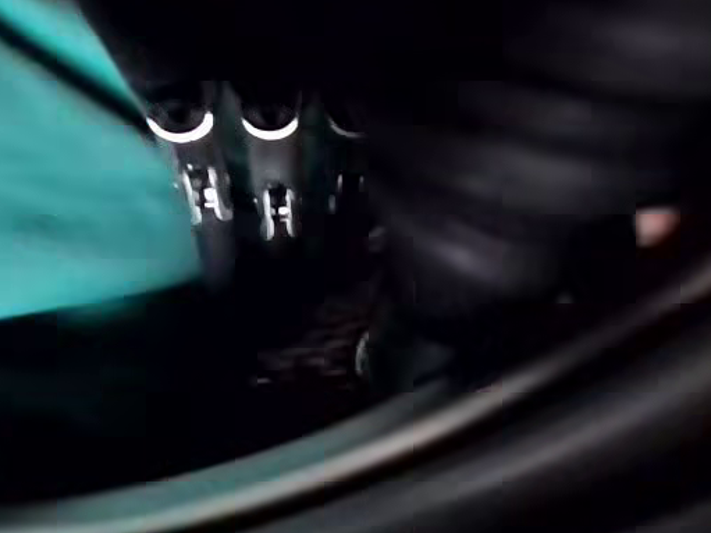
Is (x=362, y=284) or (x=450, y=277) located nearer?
(x=450, y=277)

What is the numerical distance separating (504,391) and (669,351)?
1.8 centimetres

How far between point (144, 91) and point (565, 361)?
7.3cm

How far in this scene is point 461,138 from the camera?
0.049m

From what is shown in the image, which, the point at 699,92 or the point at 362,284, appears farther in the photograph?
the point at 362,284

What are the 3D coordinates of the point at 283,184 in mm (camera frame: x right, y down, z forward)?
(-16, -17, 90)

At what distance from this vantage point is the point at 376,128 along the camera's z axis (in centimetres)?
5.0

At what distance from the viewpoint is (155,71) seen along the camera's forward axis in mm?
66

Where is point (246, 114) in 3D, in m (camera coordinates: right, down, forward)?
(-0.019, -0.026, 0.074)

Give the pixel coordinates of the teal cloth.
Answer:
[4, 184]

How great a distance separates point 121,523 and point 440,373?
0.166ft

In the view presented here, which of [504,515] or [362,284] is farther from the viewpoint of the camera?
[362,284]

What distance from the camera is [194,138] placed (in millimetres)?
77

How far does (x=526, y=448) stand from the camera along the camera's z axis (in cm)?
4.9

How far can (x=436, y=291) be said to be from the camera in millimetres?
62

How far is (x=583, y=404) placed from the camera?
0.048 m

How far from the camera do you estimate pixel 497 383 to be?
0.052 metres
